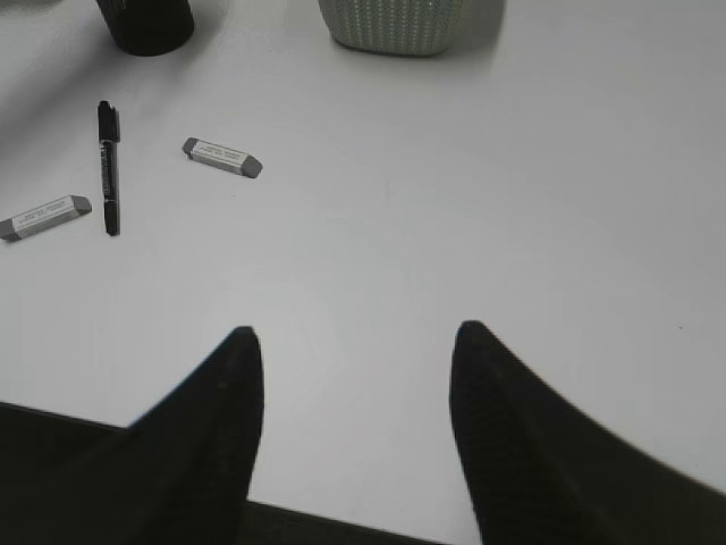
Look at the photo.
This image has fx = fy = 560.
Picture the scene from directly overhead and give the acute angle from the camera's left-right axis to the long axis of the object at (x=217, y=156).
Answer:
20 deg
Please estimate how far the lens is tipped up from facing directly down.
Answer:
29 deg
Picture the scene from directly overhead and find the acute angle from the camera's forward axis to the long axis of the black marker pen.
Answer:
11 deg
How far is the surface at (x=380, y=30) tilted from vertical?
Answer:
8 deg
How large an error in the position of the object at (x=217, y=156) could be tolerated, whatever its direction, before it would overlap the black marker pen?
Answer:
2 inches
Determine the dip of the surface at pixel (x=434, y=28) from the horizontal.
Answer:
82 deg
